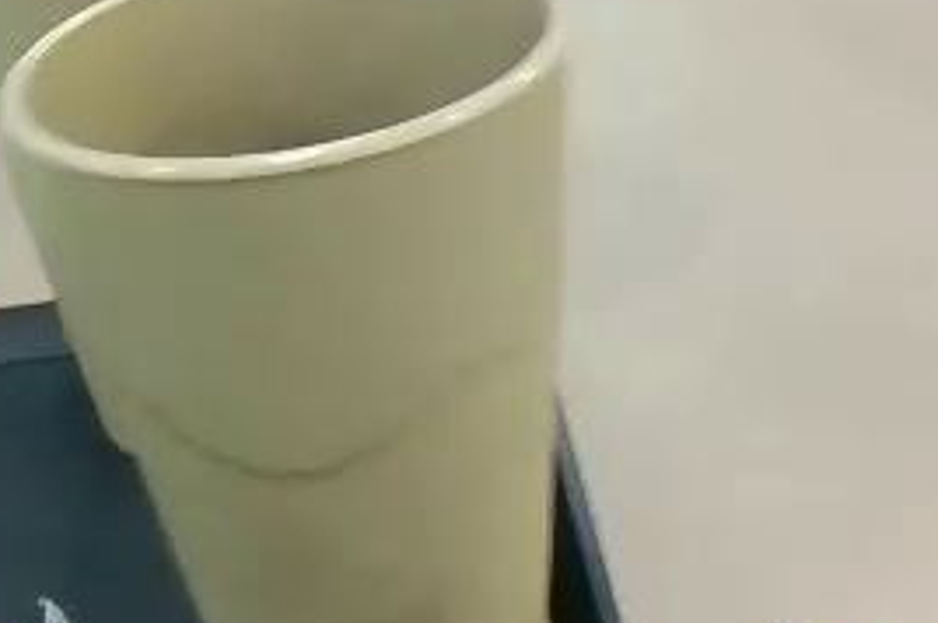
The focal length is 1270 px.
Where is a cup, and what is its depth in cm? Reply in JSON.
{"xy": [285, 159], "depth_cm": 15.3}
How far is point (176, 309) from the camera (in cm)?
16.9
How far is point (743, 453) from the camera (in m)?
0.33
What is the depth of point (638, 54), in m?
0.55
